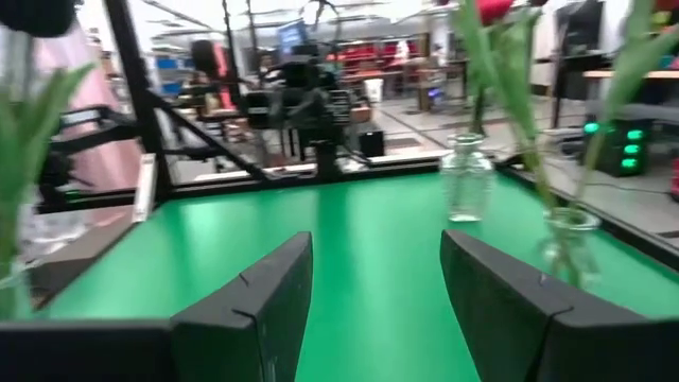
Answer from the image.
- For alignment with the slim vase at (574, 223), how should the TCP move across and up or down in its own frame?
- Right: 19.4 centimetres, down: 7.6 centimetres
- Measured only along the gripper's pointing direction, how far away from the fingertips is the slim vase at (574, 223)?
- 17.4 centimetres
